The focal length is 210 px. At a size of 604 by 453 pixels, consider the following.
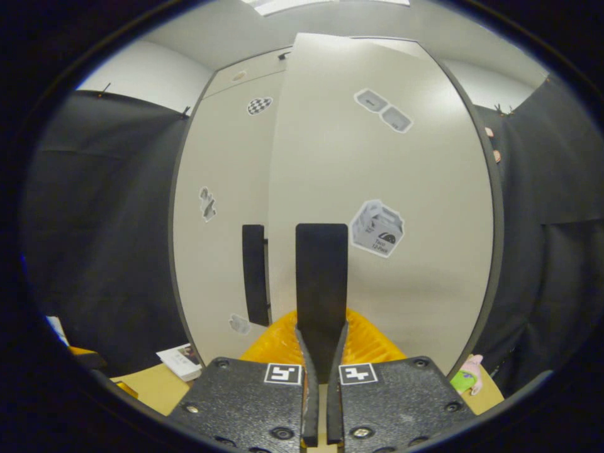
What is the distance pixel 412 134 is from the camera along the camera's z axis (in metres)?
0.139

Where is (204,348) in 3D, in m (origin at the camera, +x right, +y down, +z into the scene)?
(-0.225, 0.298, 0.329)

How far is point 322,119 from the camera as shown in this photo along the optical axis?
0.150 metres

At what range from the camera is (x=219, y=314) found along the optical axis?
0.979ft

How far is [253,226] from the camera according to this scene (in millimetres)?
229

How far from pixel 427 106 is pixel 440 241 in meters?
0.150

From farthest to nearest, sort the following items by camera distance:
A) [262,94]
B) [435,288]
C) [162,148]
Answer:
[162,148], [262,94], [435,288]

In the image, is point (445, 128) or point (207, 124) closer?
point (445, 128)

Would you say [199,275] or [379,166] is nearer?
[379,166]

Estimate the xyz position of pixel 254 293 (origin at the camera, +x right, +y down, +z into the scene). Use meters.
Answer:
(-0.060, 0.093, 0.232)

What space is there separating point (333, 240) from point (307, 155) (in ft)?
0.286

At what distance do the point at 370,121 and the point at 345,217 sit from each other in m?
0.099

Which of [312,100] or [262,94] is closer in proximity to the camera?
[312,100]

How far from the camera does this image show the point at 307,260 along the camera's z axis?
0.106 meters

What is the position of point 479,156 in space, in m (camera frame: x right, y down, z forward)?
(0.166, -0.079, 0.125)

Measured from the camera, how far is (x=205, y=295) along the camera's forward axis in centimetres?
30.5

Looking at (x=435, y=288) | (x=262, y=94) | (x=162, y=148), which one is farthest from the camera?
(x=162, y=148)

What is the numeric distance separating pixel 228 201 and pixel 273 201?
15.5 cm

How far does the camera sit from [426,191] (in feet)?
0.446

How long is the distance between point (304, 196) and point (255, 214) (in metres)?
0.133

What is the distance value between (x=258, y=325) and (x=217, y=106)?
0.462 metres

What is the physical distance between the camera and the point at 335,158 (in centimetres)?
14.8

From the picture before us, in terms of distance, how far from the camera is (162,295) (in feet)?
2.633
